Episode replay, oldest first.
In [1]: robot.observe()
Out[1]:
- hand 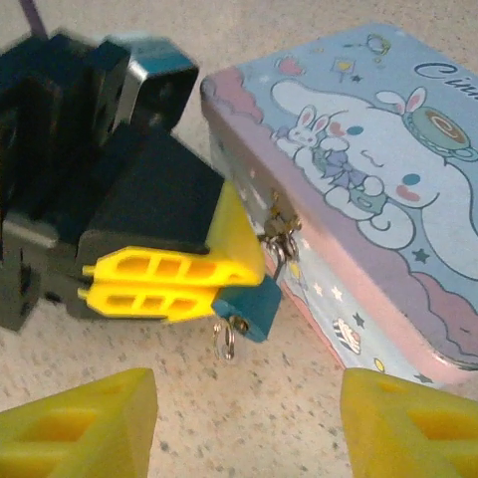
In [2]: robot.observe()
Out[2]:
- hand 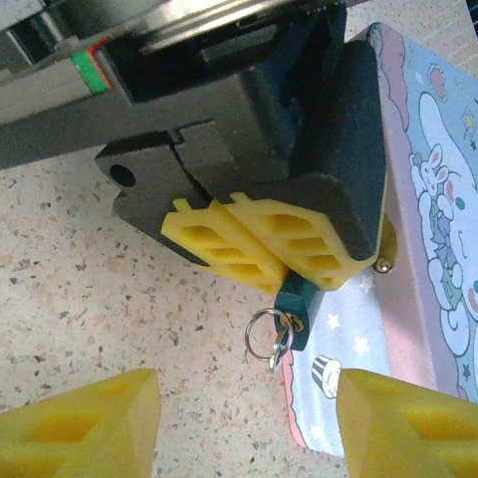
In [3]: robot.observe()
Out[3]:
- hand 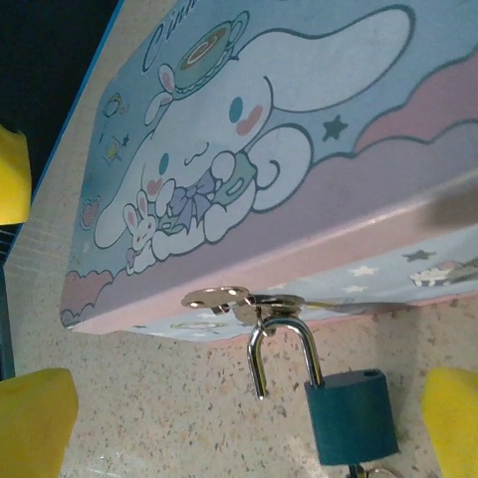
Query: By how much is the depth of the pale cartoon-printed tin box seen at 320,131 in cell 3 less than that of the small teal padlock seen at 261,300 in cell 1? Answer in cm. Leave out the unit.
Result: 7.0
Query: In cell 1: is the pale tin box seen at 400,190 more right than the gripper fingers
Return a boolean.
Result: True
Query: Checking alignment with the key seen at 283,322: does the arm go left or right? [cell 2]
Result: right
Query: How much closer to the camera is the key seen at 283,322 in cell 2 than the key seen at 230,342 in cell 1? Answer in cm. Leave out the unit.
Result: 6.8
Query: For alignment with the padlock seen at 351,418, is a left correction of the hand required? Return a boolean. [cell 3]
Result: False
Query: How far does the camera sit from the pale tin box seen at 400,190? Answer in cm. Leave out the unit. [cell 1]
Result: 15.3
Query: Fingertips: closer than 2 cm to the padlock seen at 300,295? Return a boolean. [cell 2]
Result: False
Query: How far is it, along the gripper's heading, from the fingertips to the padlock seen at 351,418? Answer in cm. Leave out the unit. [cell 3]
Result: 1.2
